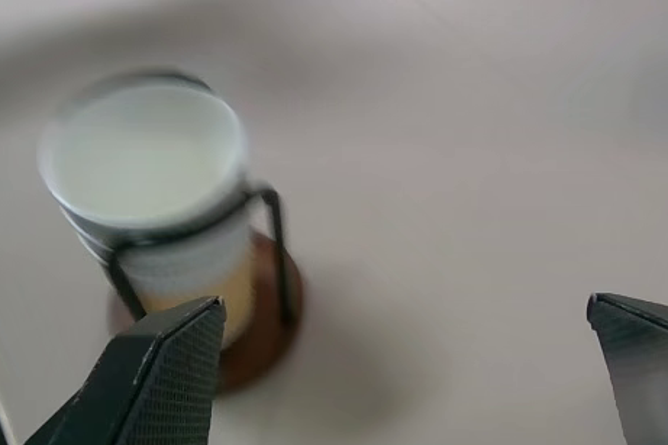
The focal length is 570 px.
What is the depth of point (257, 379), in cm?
28.1
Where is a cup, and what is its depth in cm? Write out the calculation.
Position in the image: (144, 160)
Edge pixels: (105, 266), (243, 134)
Apparent span = sqrt((243 - 105)**2 + (266 - 134)**2) = 191 px
Physical span ~ 6.6 cm
Distance from the camera = focal length * physical span / apparent span = 570 * 6.6 / 191 = 19.7 cm
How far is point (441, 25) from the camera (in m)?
0.459
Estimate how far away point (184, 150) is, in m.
0.194
